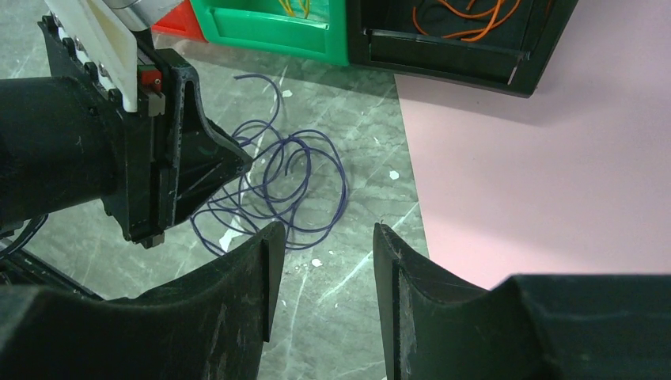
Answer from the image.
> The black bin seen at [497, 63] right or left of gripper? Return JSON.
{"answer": "right"}
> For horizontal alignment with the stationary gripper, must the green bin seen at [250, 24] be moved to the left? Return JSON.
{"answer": false}
